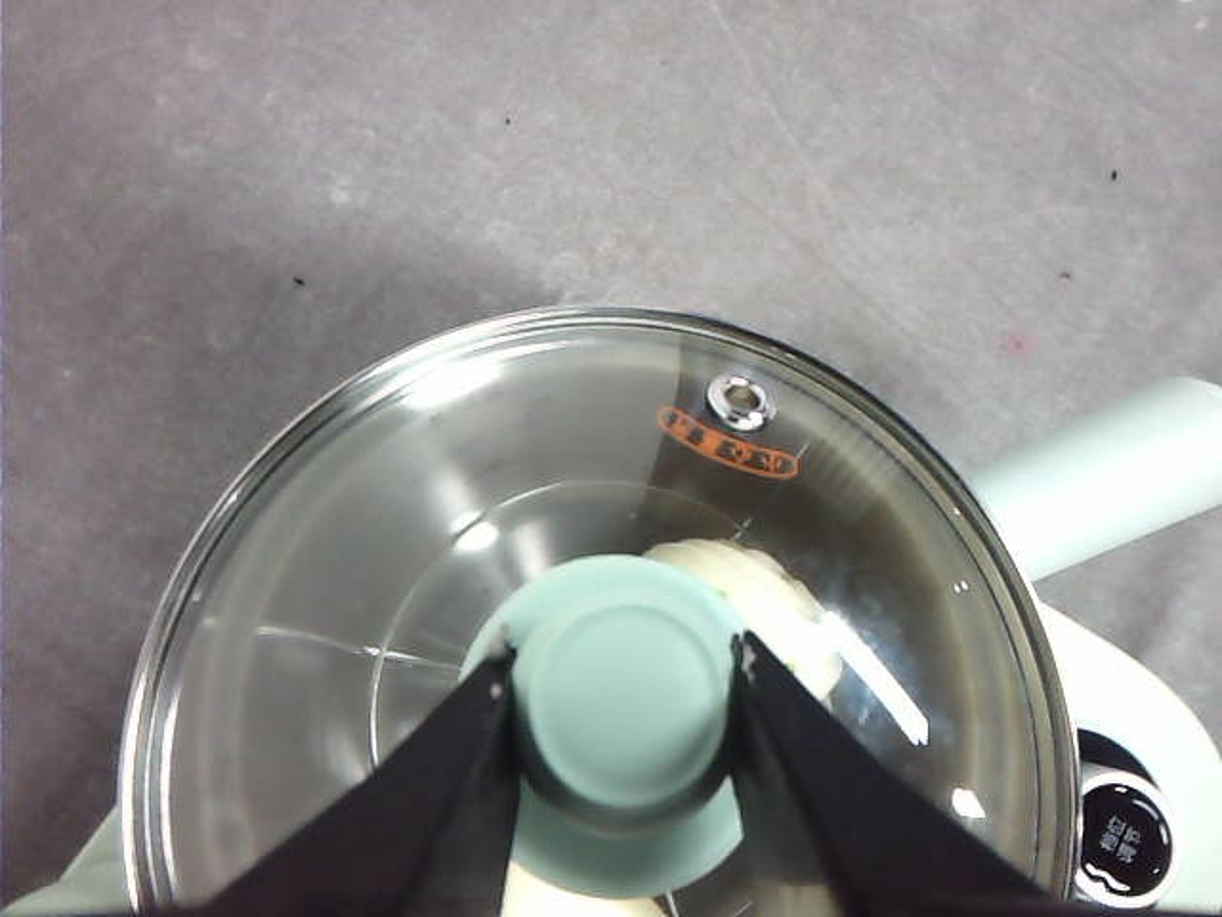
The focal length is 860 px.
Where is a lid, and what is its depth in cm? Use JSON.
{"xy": [524, 444], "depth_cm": 17.3}
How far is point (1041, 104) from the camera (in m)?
0.362
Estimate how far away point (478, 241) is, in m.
0.334
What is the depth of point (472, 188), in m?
0.340
